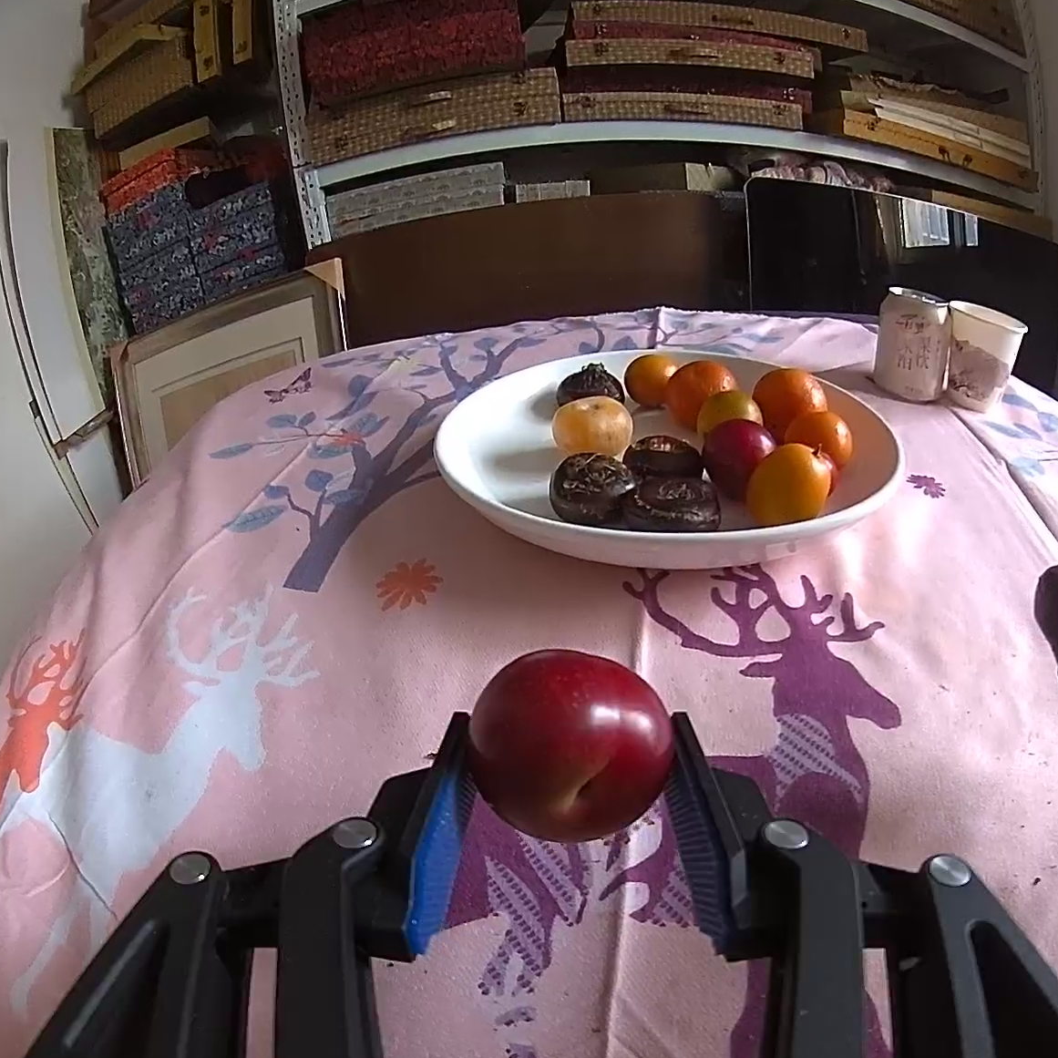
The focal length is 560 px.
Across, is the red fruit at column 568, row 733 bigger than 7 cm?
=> No.
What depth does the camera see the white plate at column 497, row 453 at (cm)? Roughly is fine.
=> Its depth is about 32 cm.
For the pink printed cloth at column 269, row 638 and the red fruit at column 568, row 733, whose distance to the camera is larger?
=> That's the pink printed cloth.
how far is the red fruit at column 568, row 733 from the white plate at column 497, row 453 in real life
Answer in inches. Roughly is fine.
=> I'd say 10 in.
